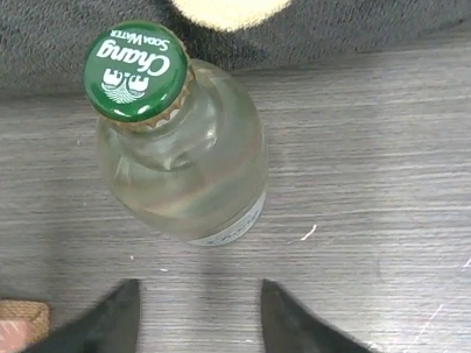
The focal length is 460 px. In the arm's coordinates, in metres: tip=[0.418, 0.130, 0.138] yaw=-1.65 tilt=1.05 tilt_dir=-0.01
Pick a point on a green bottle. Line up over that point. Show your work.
Green bottle: pixel (182, 146)
Spot straight below the gripper: (231, 301)
Error right in the image ~ -0.001 m
Error up in the image ~ 0.041 m
Image right, in the arm's axes = (cos(yaw), sin(yaw)) = (cos(-1.65), sin(-1.65)) = (-0.079, -0.997)
Image up, in the arm's axes = (-sin(yaw), cos(yaw)) = (0.997, -0.079)
Move = error right * image right + error up * image up = -0.001 * (-0.079, -0.997) + 0.041 * (0.997, -0.079) = (0.041, -0.002) m
Target = tip + move = (0.418, 0.130) + (0.041, -0.002) = (0.459, 0.128) m
Length of the move = sqrt(0.041**2 + (-0.002)**2) = 0.041 m
Lined up before the move (within 0.02 m)? 0.041 >= 0.02, so no
